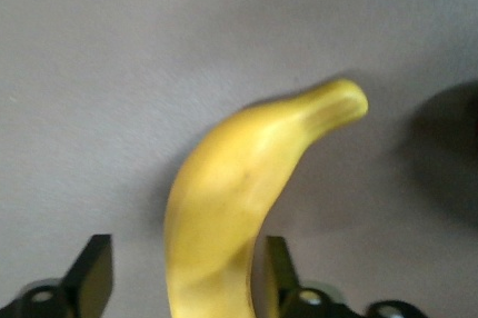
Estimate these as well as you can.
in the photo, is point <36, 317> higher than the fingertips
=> No.
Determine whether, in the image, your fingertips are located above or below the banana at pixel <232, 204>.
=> Below.
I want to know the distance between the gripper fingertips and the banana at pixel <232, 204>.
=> About 3.4cm.
